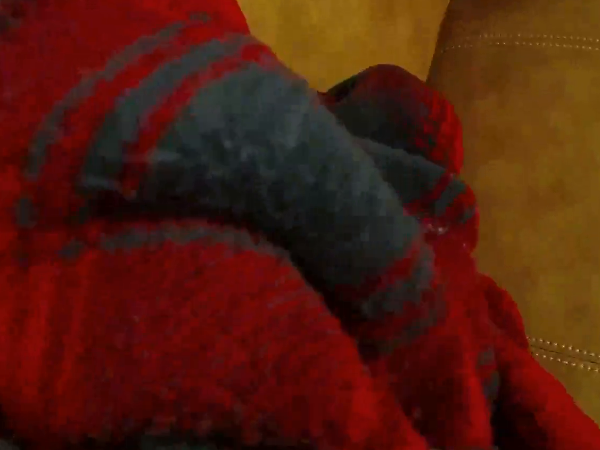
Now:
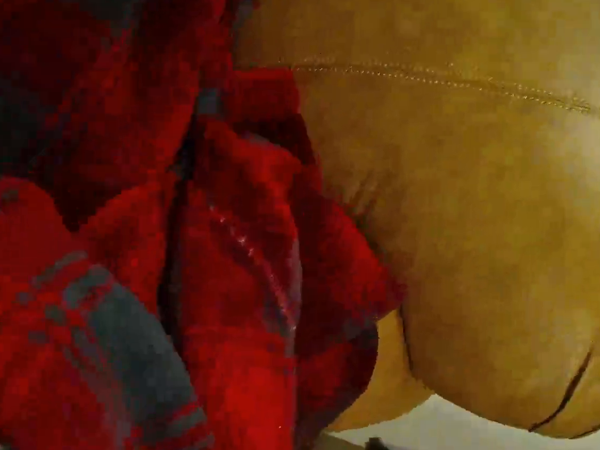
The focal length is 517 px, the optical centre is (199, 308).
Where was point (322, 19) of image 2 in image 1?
[493, 275]
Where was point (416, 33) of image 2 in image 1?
out of view
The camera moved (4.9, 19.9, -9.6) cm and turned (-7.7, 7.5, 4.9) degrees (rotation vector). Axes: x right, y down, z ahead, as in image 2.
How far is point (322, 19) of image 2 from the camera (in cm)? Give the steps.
In image 1: (493, 275)
Lens distortion: too large to triangulate
Estimated depth ≈ 51.3 cm
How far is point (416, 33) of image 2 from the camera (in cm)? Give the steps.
In image 1: out of view, so can't triangulate
Estimated depth ≈ 47.7 cm
